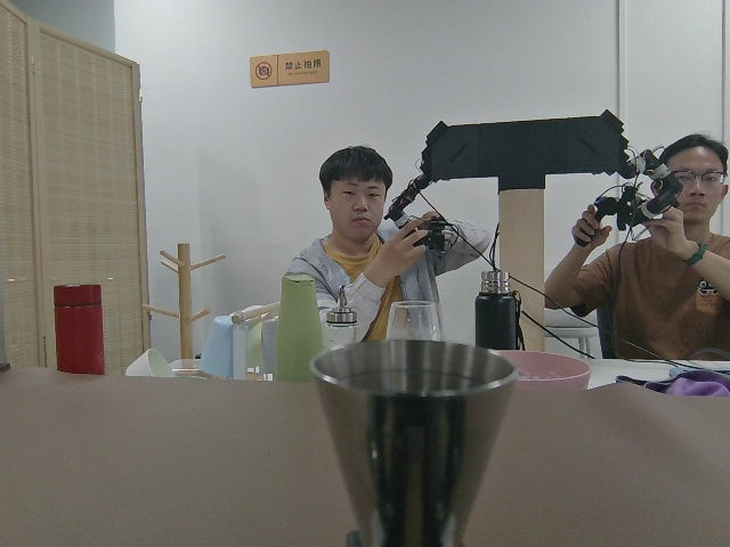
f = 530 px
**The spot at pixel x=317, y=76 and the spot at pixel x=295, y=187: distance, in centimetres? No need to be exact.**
around 54 cm

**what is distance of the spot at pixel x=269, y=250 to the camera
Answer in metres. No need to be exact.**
around 2.65 m

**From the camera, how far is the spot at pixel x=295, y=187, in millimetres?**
around 2611 mm

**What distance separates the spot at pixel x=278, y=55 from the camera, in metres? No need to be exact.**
around 2.60 m

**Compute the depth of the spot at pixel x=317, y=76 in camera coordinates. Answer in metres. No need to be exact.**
around 2.57 m

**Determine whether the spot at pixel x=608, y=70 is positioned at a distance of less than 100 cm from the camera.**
no

